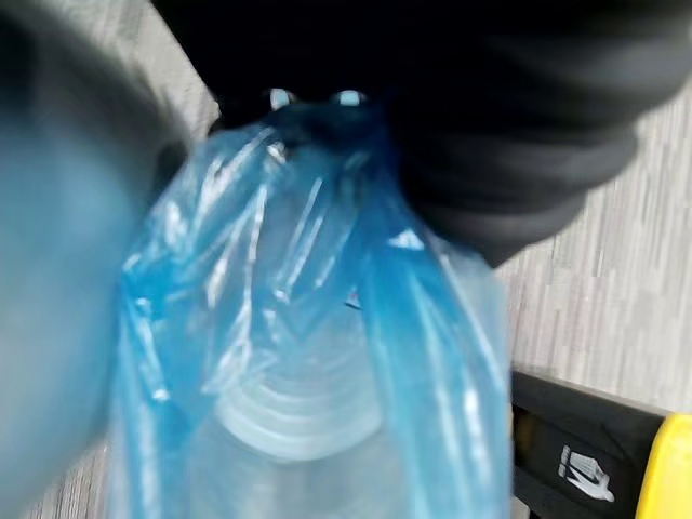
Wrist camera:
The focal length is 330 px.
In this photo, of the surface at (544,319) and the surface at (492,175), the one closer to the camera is the surface at (492,175).
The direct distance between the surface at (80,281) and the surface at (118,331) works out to twenty-one millimetres.
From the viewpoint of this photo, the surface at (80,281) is one hundred twelve millimetres away.
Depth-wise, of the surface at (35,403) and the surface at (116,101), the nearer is the surface at (35,403).
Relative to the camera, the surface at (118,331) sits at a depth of one hundred eighteen millimetres.
